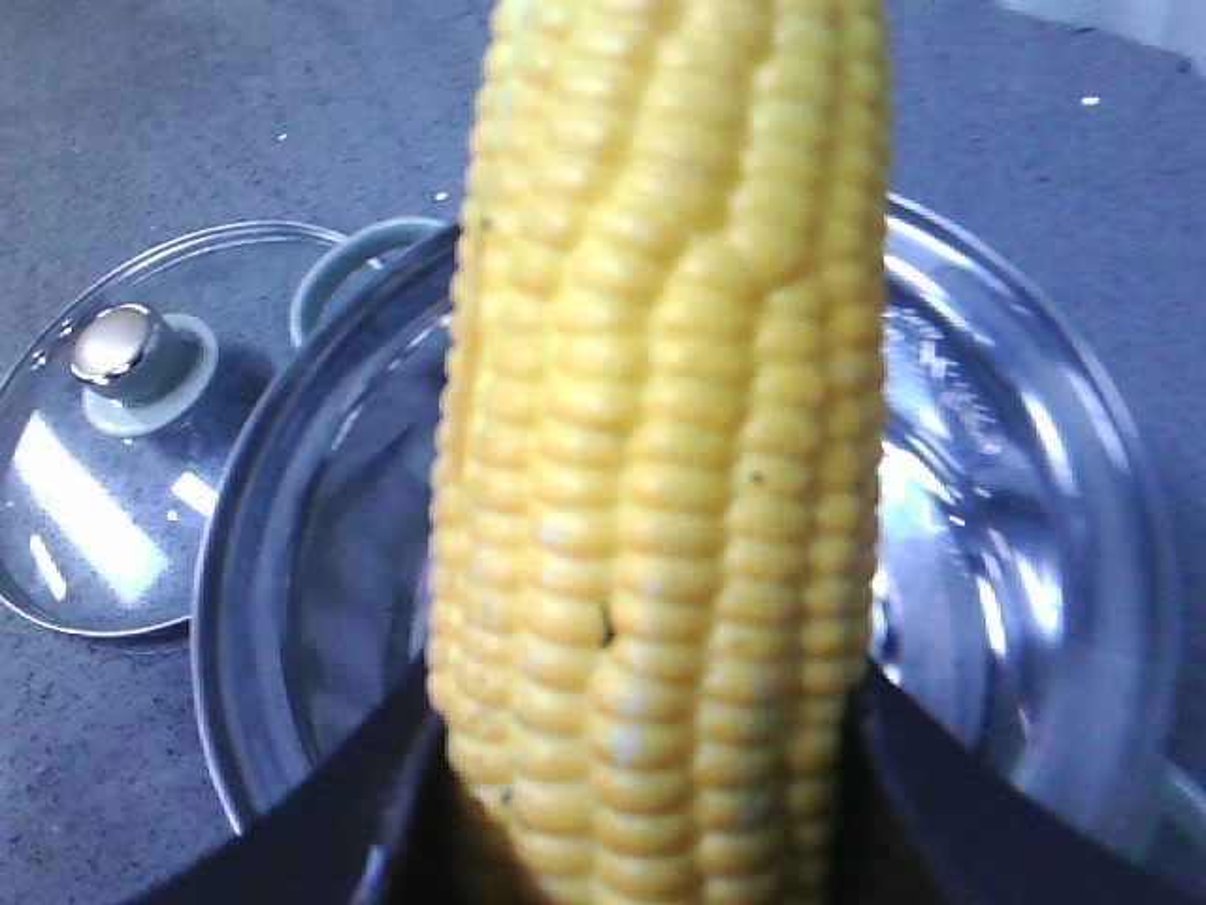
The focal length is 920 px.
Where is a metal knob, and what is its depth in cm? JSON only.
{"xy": [125, 351], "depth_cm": 42.9}
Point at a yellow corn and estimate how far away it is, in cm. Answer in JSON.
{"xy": [660, 474], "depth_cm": 7.9}
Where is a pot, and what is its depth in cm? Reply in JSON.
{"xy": [1001, 493], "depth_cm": 22.8}
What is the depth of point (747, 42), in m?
0.080
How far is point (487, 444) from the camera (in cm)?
8.6
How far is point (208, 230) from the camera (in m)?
0.520
